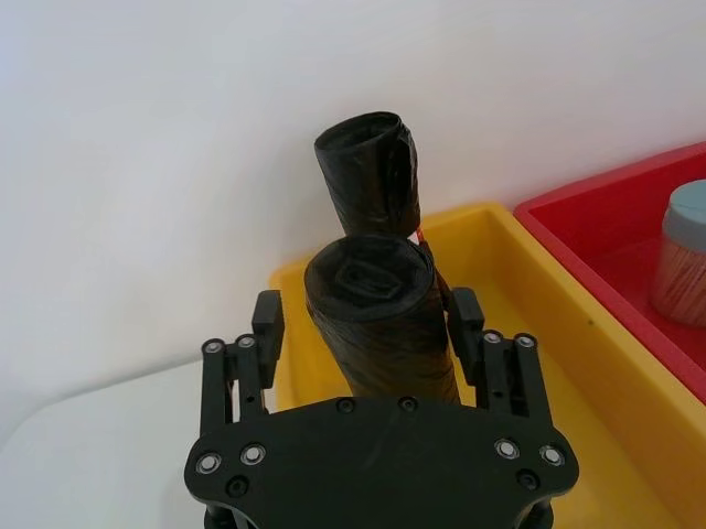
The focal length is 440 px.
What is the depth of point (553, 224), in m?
0.33
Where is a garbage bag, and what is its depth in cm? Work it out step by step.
Location: (373, 298)
Edges: (321, 334), (442, 312)
Apparent size = sqrt((442 - 321)^2 + (334 - 312)^2) = 123 px
Physical size ≈ 4.5 cm
Depth = focal length * physical size / apparent size = 440 * 4.5 / 123 = 16.1 cm
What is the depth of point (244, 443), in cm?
10.5
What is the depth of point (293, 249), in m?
0.35
